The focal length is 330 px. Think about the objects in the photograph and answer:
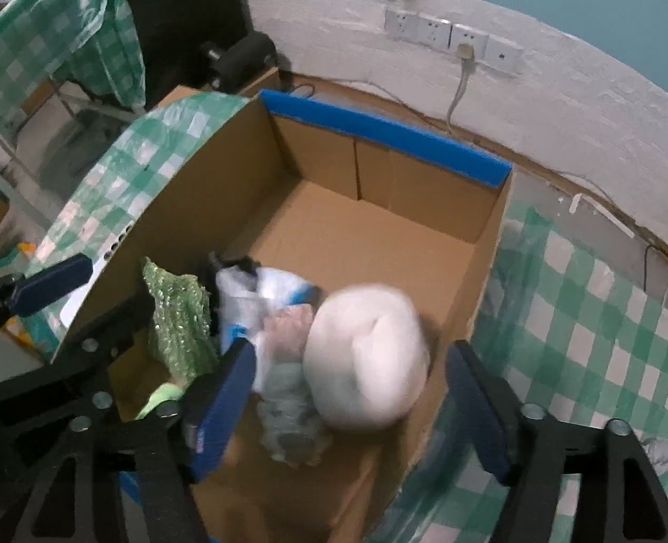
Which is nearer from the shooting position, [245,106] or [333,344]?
[333,344]

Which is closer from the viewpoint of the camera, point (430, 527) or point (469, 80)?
point (430, 527)

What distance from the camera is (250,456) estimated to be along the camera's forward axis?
0.756 ft

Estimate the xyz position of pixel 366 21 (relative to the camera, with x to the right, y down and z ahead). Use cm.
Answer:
(7.5, -63.6, 65.4)

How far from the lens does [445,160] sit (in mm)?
217

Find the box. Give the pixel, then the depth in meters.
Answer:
(194, 215), 0.256 meters

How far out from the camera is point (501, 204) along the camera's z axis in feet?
0.613

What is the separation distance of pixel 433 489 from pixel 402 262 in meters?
0.196

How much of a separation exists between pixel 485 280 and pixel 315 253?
0.178 m

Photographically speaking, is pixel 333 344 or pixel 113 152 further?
pixel 113 152

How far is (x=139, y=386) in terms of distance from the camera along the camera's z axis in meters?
0.257

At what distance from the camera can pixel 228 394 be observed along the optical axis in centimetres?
8.9

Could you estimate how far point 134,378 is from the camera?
0.251 meters

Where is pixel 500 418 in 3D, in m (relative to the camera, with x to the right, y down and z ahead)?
(0.042, 0.038, 0.070)

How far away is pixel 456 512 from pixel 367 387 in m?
0.145

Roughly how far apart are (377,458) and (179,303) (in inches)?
7.39

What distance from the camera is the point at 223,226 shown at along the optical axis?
296 mm

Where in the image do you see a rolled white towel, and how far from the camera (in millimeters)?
(369, 353), 174 millimeters

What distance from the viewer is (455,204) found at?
0.826ft
